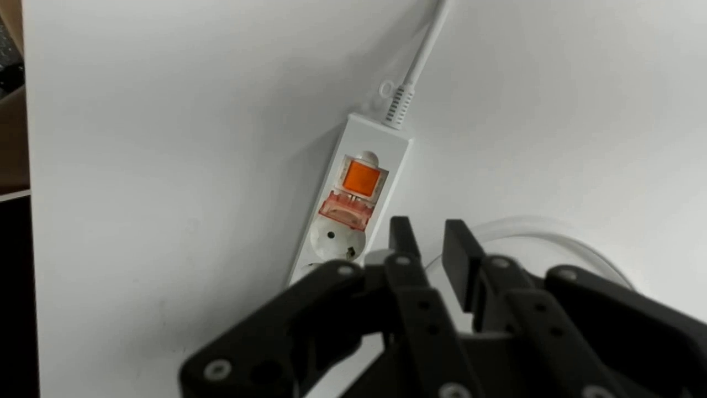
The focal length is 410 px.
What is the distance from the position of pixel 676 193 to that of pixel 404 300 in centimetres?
28.8

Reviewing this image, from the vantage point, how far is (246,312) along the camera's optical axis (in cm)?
36.4

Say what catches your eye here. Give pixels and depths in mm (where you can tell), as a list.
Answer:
- clear reddish cover (347, 212)
- orange button (360, 177): 292 mm

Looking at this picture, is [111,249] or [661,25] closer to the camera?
[661,25]

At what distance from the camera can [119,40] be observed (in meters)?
0.325

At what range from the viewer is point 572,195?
0.979ft

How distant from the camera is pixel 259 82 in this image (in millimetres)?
315

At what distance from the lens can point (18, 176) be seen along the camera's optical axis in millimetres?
845

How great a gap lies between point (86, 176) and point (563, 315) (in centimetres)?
39.1

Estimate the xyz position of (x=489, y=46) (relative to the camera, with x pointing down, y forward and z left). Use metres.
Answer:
(-0.109, 0.285, -0.094)

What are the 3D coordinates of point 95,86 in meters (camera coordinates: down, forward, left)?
(-0.095, 0.337, 0.216)

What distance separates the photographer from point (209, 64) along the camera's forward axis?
1.043ft

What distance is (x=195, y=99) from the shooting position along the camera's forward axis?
326 mm

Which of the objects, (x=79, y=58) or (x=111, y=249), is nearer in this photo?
(x=79, y=58)

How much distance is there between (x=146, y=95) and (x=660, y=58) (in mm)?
380

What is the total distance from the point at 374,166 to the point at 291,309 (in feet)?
0.647

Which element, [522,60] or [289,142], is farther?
[289,142]

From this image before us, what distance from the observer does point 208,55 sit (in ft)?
1.038
